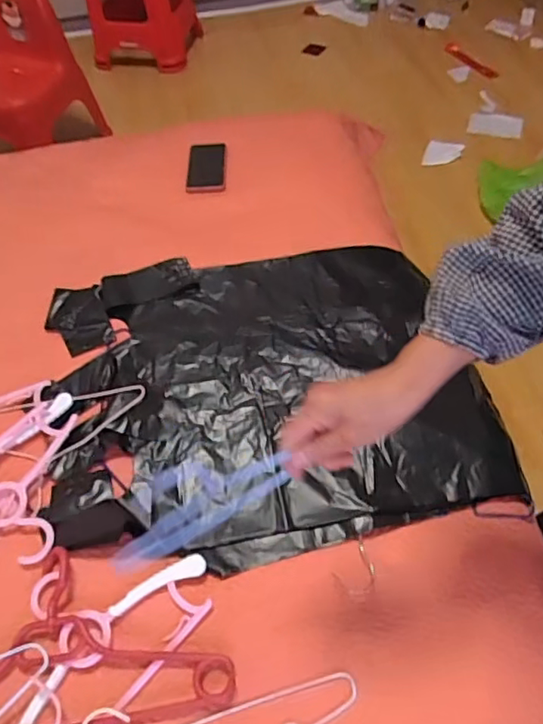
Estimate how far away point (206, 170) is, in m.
1.165
